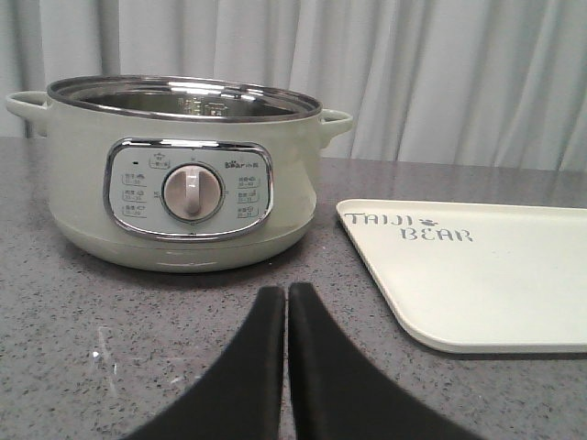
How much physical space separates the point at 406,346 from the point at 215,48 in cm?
56.1

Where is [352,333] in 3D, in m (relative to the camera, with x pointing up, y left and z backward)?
(-0.093, -0.049, -0.319)

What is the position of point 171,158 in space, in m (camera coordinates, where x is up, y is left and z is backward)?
(0.029, 0.076, -0.307)

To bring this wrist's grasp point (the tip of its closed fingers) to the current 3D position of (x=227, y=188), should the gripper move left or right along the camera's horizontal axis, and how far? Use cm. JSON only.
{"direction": "left", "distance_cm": 3.9}

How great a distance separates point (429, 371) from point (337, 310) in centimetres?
8.0

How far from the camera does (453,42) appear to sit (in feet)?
2.410

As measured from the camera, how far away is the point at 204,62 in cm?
73.4

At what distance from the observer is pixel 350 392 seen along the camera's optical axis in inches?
2.75

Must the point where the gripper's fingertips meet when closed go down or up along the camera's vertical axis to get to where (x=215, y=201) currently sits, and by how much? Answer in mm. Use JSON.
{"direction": "up", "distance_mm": 30}

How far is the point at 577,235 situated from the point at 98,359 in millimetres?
512

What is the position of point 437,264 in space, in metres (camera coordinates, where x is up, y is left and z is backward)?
(-0.059, -0.142, -0.419)

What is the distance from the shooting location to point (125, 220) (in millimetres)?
320

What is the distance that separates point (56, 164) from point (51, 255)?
0.277ft

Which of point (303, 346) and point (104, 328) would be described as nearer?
point (303, 346)

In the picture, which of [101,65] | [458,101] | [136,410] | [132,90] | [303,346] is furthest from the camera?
[458,101]

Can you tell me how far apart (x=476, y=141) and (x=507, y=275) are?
467mm

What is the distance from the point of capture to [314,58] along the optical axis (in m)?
0.731

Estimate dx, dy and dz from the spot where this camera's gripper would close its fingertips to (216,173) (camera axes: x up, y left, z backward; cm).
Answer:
(4.9, 4.6, -19.5)

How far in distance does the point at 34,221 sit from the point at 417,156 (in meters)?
0.609

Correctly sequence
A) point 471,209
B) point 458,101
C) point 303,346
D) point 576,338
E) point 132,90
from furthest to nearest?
point 458,101 → point 471,209 → point 132,90 → point 576,338 → point 303,346

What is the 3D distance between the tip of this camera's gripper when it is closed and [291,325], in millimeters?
20

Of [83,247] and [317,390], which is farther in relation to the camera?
[83,247]

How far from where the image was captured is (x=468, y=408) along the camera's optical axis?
0.861ft

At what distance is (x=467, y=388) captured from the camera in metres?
0.278

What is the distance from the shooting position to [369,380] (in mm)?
74

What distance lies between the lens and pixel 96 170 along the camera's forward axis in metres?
0.321

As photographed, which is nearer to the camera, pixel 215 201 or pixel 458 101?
pixel 215 201
